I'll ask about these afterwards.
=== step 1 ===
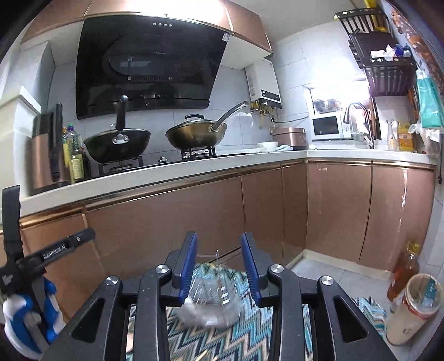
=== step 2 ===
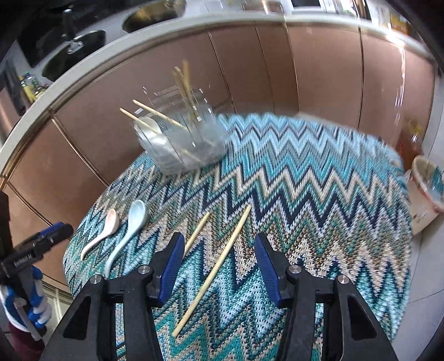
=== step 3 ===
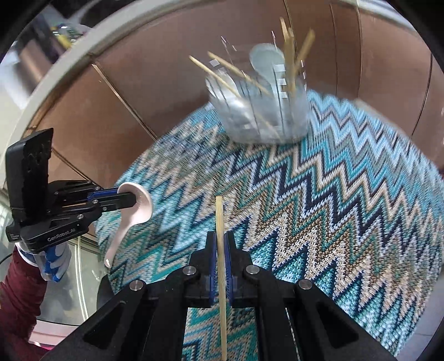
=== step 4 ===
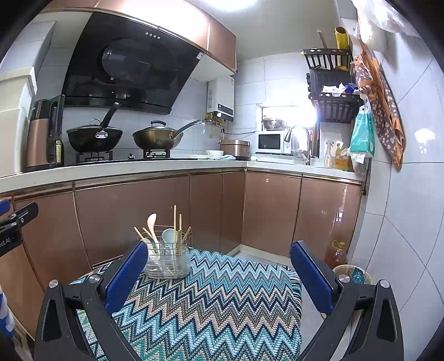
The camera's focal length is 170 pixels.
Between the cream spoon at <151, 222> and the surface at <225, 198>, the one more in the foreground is the cream spoon at <151, 222>.
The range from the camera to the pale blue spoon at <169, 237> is 18.9 inches.
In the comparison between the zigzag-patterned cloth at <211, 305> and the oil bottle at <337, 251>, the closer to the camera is the zigzag-patterned cloth.
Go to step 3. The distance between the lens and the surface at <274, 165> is 9.4 inches.
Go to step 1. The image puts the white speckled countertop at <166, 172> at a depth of 19.3 inches.
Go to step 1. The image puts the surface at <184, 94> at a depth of 38.1 inches.
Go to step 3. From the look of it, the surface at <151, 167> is 13.1 inches from the camera.
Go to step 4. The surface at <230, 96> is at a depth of 67.3 inches.
